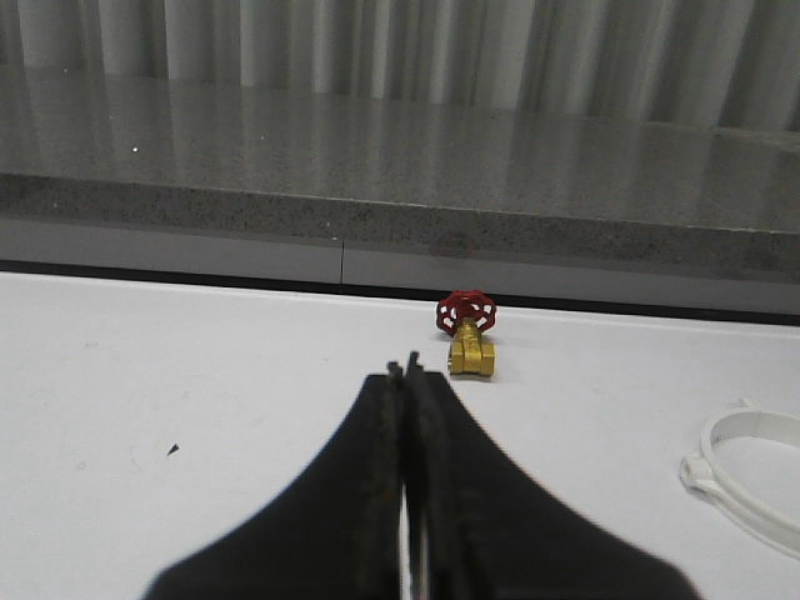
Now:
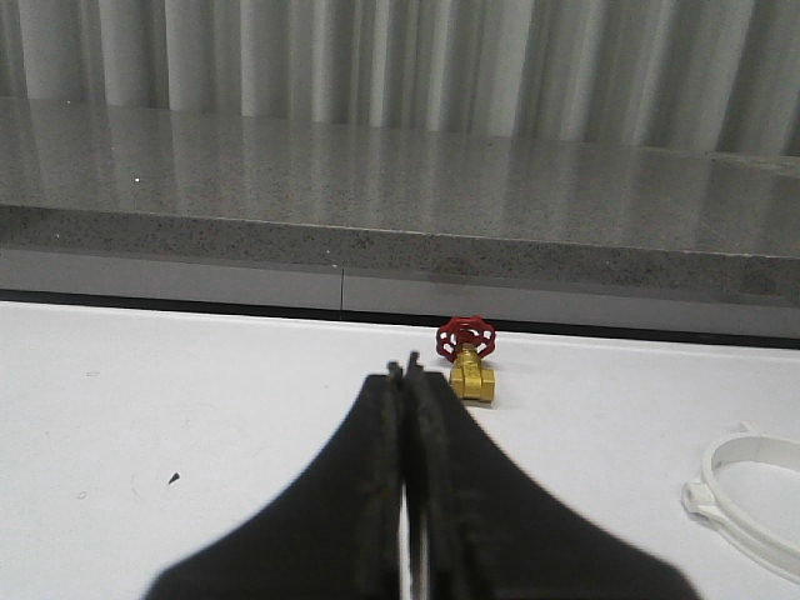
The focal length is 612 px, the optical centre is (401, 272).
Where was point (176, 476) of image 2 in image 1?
[176, 448]
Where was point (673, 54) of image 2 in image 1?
[680, 26]
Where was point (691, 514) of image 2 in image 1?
[689, 488]
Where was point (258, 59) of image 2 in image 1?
[257, 27]
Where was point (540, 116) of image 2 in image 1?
[544, 89]
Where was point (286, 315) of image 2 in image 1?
[286, 288]
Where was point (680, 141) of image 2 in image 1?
[685, 116]
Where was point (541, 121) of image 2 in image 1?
[545, 94]
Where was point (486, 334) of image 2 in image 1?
[487, 308]
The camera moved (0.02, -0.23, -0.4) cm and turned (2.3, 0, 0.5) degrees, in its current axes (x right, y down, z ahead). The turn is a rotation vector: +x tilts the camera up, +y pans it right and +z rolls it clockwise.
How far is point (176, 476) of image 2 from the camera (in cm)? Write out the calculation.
Match in image 1: (176, 448)
Lens distortion: small
Corrected for the turn = (176, 448) rotated by (-2.3, 0, -0.5) degrees = (175, 477)
Shift in x = 175 - 176 = -1 px, too small to triangulate
Depth: about 38.7 cm
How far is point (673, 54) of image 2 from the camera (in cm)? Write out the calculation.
Match in image 1: (680, 26)
Lens distortion: small
Corrected for the turn = (680, 26) rotated by (-2.3, 0, -0.5) degrees = (674, 52)
Shift in y = 52 - 54 = -2 px, too small to triangulate
Depth: about 105.6 cm
